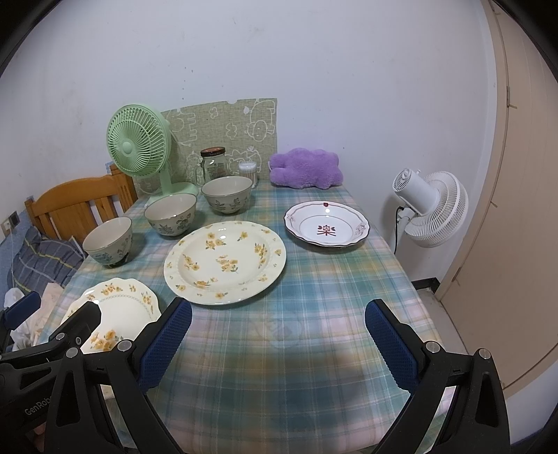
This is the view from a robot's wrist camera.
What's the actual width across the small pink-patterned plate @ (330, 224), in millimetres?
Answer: 172 mm
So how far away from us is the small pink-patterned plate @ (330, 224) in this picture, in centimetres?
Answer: 45.9 cm
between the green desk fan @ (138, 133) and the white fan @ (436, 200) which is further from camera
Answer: the white fan
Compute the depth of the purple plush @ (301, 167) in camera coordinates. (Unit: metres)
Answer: 0.608 m
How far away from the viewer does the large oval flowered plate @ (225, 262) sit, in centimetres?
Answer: 36.6 cm
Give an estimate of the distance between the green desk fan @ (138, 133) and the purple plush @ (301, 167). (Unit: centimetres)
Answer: 45.8 cm
